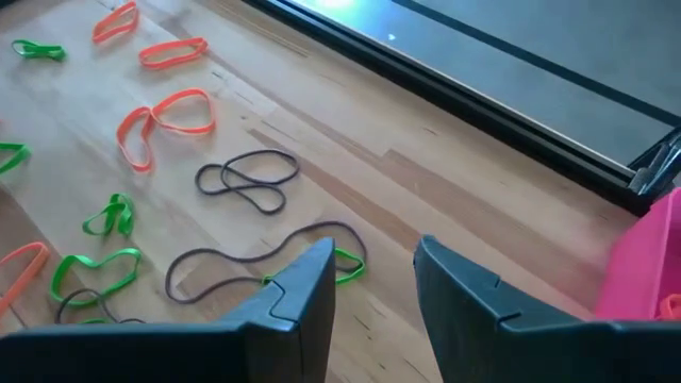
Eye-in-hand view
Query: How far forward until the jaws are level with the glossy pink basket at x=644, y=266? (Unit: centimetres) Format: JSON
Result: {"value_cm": 7.9}
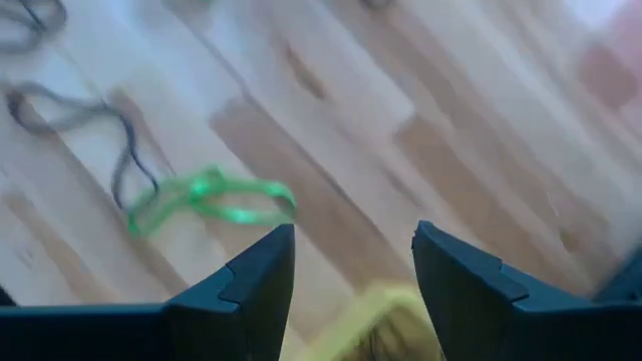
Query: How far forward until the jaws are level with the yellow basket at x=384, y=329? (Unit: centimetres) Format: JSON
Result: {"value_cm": 9.2}
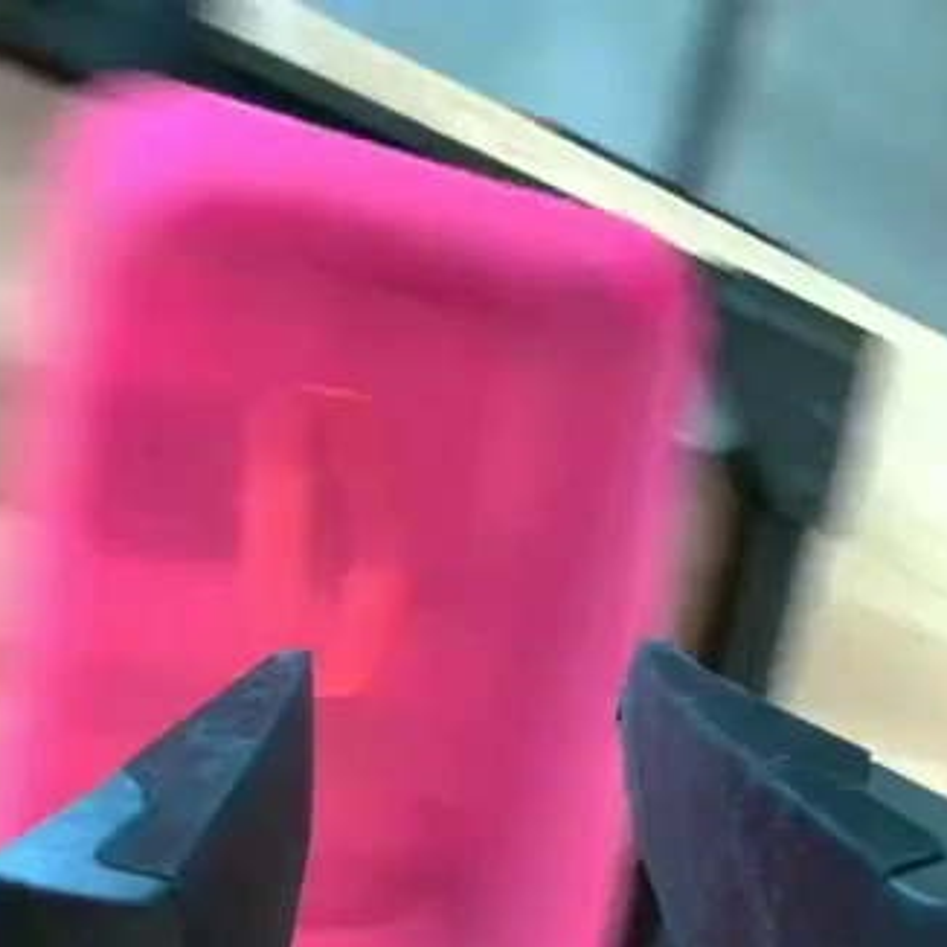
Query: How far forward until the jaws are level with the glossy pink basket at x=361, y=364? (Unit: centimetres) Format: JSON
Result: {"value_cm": 13.5}
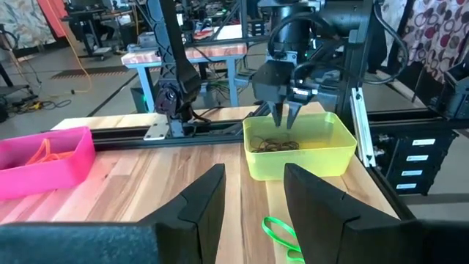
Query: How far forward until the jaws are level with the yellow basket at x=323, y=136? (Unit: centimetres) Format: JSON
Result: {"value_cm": 37.3}
